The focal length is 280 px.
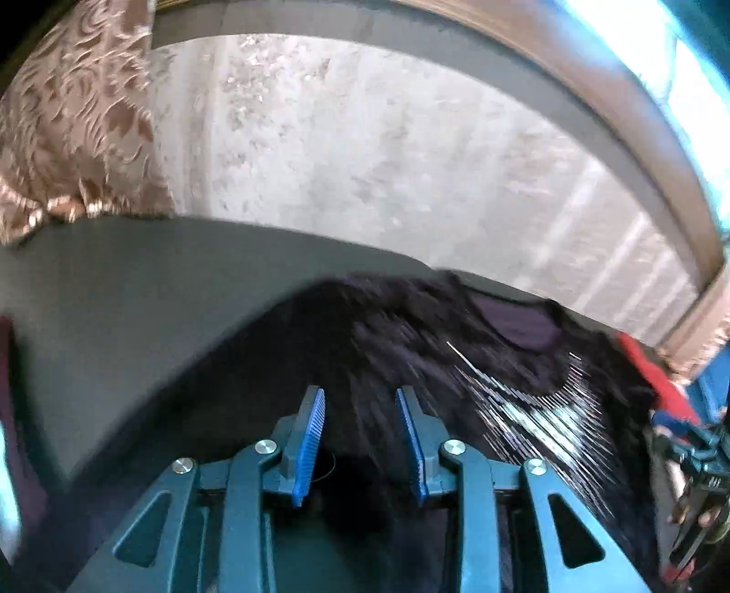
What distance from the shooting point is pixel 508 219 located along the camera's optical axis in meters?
0.335

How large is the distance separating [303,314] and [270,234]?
0.399ft

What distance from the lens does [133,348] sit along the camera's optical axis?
158 mm

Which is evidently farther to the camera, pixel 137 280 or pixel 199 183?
pixel 199 183

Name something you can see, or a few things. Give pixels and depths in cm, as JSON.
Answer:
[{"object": "grey table", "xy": [150, 292], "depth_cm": 19.4}]

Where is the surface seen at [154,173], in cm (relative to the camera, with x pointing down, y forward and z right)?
(-18.5, 25.2, -26.3)

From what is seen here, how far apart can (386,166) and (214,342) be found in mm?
260

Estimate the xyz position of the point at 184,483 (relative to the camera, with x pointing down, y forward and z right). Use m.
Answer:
(0.045, 0.056, -0.049)

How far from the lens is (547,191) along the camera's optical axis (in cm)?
29.5

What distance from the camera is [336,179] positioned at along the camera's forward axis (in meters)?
0.306

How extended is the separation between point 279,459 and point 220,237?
261 mm

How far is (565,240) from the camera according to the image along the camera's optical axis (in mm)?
349

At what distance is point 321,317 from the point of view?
0.230 meters

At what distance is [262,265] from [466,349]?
0.208 m

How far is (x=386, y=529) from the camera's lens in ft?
0.429

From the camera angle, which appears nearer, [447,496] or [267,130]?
[447,496]

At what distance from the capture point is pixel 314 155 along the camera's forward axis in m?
0.282
